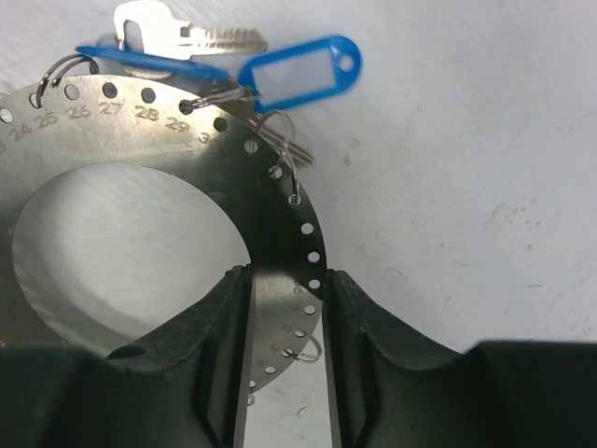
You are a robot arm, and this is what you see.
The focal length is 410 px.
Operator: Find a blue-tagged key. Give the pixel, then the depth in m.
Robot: <296, 76>, 0.16 metres
